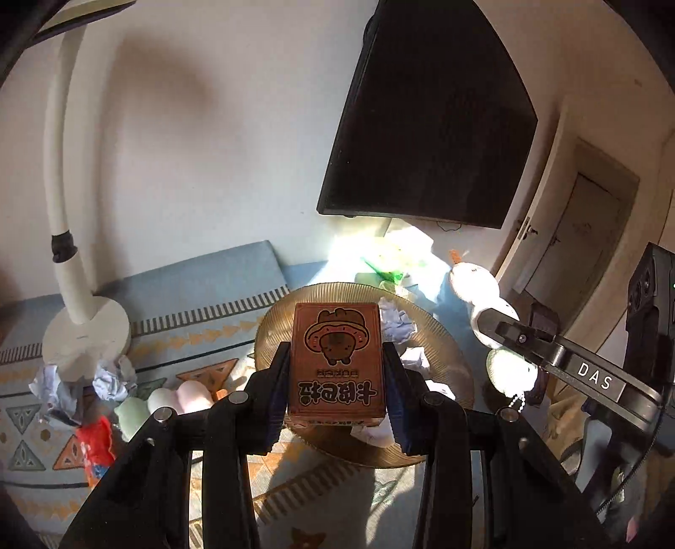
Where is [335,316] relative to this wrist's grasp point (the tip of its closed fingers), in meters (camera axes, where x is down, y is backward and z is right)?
(-0.019, 0.014, 0.000)

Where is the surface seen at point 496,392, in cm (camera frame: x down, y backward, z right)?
(19.3, -36.2, 28.5)

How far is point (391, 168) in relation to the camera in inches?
15.03

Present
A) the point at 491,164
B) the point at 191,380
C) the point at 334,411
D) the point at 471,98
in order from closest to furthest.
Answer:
the point at 334,411, the point at 191,380, the point at 471,98, the point at 491,164

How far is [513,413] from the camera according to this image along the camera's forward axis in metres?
0.062

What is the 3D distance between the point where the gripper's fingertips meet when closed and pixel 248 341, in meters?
0.240

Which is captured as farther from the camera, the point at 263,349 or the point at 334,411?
the point at 263,349

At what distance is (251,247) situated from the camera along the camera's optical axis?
1.426 ft

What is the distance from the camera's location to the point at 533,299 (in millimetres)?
3029

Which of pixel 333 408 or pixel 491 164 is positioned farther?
pixel 491 164

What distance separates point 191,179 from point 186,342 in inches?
8.89

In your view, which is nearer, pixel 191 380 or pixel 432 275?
pixel 191 380

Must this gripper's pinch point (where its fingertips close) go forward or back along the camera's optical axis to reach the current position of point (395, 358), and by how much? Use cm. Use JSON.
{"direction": "back", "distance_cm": 3.0}

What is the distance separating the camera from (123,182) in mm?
243

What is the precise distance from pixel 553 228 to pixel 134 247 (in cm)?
388.2

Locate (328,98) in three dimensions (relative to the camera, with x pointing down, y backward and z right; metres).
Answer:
(-0.298, -0.346, -0.011)

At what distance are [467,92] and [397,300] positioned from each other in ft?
1.459

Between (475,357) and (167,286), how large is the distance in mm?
558

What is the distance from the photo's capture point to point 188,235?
35.4 cm

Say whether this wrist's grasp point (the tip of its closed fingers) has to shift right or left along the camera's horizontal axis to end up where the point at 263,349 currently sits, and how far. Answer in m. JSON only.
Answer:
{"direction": "left", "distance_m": 0.074}

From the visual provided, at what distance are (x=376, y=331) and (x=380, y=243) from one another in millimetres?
517

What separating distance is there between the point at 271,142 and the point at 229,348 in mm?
305

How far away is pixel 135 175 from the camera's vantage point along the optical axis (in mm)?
250

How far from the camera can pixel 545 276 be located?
2.866 meters

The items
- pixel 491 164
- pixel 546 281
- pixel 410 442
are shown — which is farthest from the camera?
pixel 546 281

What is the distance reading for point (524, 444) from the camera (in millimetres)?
49

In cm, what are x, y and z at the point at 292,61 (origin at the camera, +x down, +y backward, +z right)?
(-32.3, -27.3, -6.2)
